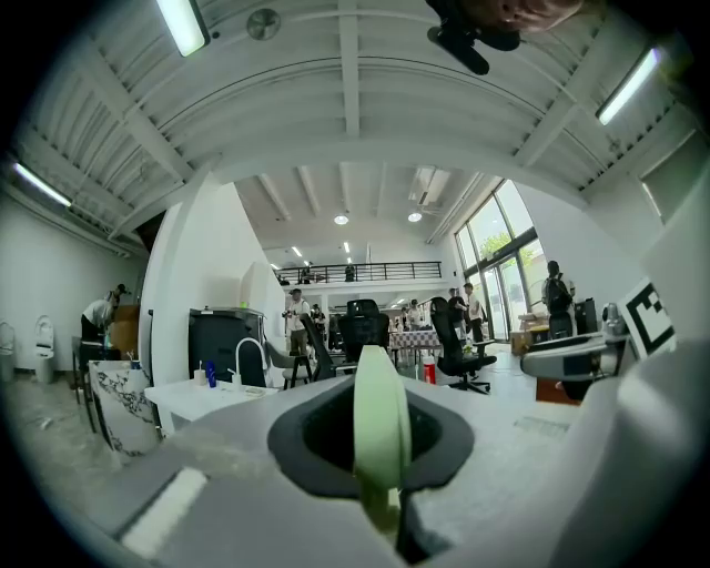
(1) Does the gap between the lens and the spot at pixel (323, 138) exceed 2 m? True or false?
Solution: False
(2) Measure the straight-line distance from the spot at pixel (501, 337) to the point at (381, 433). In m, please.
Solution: Around 5.75 m
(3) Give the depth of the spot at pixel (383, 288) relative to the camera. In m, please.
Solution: Around 6.36 m
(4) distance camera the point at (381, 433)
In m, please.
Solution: Around 0.06 m
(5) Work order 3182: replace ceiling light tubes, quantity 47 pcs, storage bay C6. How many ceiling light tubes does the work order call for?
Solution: The work order calls for 47 pcs.
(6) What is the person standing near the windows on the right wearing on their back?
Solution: A dark backpack.
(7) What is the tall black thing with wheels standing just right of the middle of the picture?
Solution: It's a black office chair.
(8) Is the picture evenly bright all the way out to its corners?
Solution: No, the corners fade to black around the round fisheye view.
